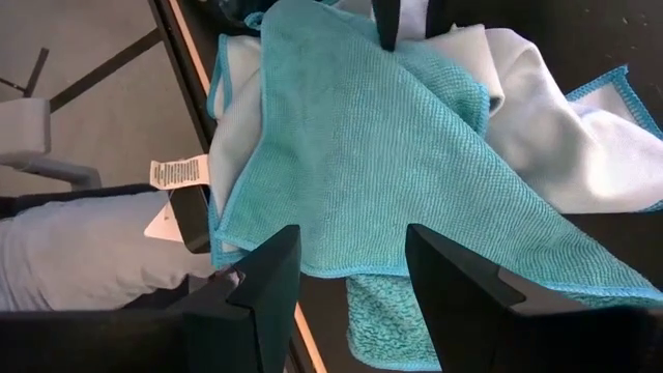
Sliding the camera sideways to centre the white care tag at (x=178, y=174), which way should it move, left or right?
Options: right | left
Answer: left
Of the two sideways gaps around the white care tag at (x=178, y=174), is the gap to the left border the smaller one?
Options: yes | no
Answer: yes
